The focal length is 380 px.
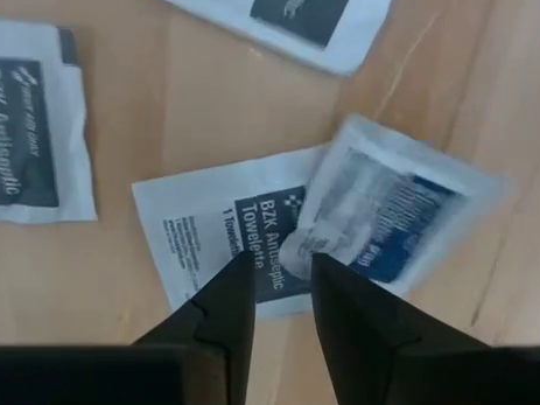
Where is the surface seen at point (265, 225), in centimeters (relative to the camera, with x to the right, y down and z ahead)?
(-0.2, 0.7, 10.8)

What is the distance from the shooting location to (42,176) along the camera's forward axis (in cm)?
9.4

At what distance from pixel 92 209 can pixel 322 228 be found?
6.4 centimetres

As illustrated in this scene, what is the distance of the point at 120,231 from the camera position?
0.340 feet

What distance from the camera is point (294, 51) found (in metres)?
0.092

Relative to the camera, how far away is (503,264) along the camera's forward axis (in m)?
0.129

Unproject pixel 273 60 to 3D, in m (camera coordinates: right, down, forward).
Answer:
(0.001, -0.035, 0.092)

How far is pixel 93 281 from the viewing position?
0.355ft

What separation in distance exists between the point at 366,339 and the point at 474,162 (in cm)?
7.0

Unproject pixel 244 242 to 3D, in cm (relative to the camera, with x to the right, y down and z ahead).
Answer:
(-0.8, 1.1, 10.9)

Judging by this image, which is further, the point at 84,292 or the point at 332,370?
the point at 84,292

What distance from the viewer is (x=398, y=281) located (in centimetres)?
12.4

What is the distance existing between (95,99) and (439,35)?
87 mm

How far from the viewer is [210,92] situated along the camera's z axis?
0.093 metres

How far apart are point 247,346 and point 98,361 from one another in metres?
0.053

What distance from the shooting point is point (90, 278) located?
10.8 centimetres

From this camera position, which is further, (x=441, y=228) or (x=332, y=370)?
(x=441, y=228)

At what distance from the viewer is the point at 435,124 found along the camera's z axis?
106mm

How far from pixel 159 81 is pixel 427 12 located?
0.222 feet
